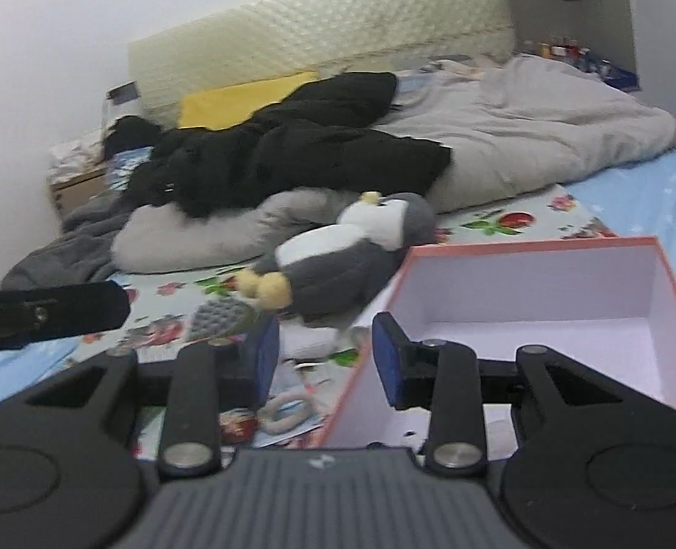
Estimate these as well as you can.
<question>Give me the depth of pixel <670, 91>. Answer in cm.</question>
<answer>About 159.5 cm.</answer>
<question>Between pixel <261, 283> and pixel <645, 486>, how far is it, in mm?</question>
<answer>592 mm</answer>
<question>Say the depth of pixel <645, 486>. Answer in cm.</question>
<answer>The camera is 5.0 cm from pixel <645, 486>.</answer>
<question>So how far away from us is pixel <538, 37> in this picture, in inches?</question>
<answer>It's roughly 74.2 in from the lens.</answer>
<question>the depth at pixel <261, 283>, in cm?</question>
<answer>The camera is 62.3 cm from pixel <261, 283>.</answer>
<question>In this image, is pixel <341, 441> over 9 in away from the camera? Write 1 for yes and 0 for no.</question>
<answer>1</answer>
